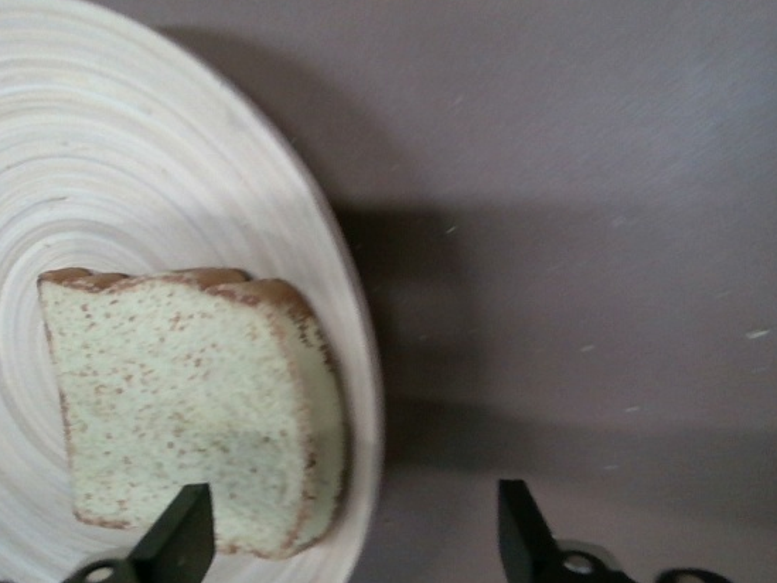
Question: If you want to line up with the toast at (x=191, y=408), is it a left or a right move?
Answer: left

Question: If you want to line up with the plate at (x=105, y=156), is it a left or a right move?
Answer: left

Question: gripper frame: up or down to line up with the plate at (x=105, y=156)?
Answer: up

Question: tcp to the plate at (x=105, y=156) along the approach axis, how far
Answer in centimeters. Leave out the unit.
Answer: 7.2

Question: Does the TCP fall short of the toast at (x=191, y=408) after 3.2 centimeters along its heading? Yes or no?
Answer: yes

